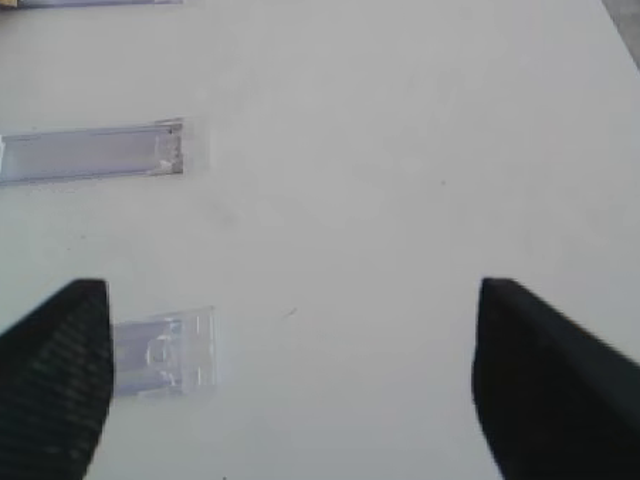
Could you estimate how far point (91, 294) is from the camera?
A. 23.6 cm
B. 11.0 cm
B
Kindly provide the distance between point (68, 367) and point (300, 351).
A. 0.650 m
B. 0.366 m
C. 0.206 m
C
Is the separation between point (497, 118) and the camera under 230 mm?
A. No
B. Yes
A
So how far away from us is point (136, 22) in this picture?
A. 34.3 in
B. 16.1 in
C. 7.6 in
B
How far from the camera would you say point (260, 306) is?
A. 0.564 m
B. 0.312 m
B
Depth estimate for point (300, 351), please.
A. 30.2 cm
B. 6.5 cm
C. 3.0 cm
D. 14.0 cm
A
